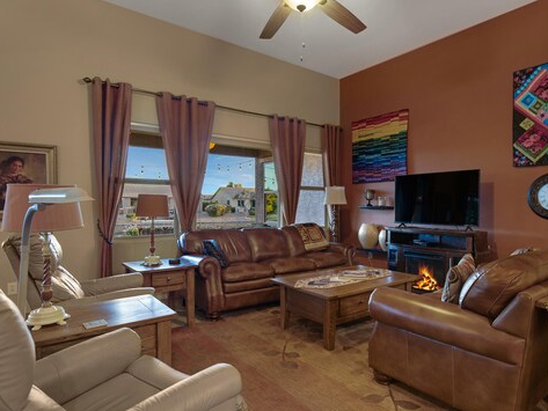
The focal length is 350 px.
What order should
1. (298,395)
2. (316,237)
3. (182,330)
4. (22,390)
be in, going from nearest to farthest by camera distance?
(22,390)
(298,395)
(182,330)
(316,237)

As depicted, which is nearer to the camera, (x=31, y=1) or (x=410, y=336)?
(x=410, y=336)

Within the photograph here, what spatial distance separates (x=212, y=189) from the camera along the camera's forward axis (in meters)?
5.35

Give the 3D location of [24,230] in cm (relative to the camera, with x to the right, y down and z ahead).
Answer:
(-116, 12, 173)

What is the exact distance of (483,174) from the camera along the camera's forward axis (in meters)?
4.31

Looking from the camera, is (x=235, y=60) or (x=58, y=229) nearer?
(x=58, y=229)

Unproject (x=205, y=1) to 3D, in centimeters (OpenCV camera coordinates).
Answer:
(-78, -237, 412)

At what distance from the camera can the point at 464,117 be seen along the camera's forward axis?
4.53m

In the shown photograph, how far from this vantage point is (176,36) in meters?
4.75

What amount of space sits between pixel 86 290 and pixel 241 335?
1405 millimetres

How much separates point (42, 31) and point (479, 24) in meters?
5.18

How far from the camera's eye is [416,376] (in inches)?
80.6

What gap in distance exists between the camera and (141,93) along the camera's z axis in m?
4.48

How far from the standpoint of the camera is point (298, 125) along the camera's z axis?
583cm

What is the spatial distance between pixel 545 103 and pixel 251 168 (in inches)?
161

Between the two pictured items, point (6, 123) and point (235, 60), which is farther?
point (235, 60)

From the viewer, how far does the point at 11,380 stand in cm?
92

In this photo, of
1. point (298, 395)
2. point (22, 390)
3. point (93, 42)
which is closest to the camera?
point (22, 390)

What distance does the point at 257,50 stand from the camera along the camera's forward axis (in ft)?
17.7

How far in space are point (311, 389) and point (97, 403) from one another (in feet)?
4.54

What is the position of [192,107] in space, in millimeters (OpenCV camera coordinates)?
(-1062, -1312, 4730)

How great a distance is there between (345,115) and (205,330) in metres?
4.61

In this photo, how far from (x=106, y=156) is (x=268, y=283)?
2365 millimetres
